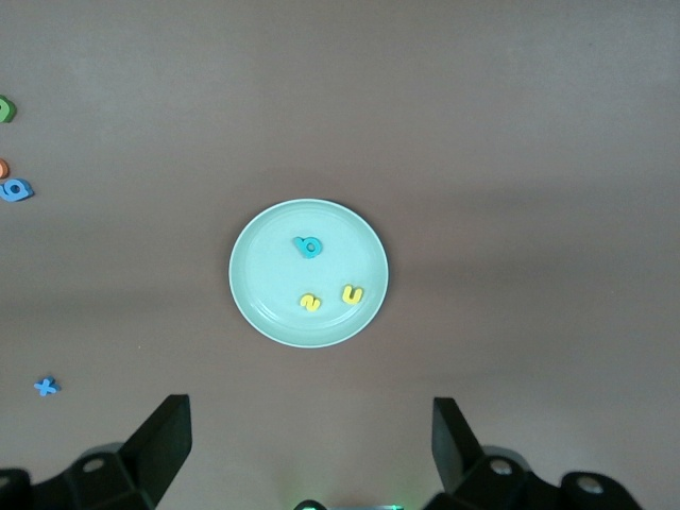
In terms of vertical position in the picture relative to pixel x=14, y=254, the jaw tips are further down.
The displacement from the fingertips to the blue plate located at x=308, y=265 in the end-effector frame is 2.9 centimeters left, 0.6 centimeters up and 37.0 centimeters forward.
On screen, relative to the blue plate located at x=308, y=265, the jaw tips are lower.
